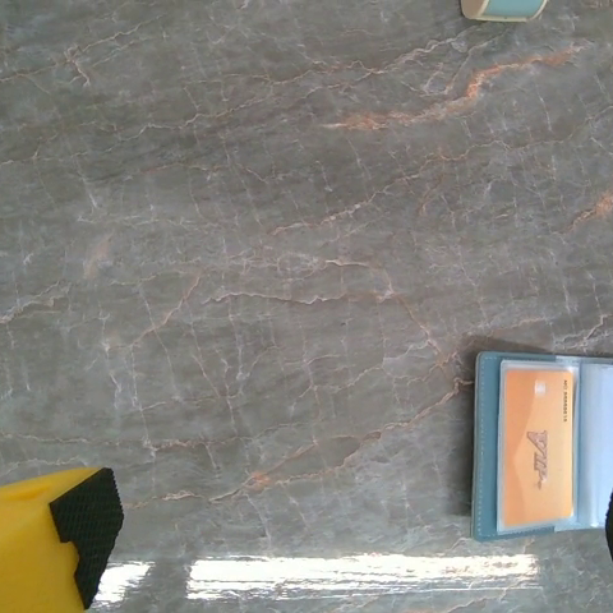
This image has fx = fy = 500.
Operator: How long is the tan credit card at x=538, y=396 physically? (Unit: cm)
Robot: 8.7 centimetres
Operator: How far is the tan credit card at x=538, y=396 from me, looking through this camera? (Unit: cm)
Robot: 29.1 centimetres
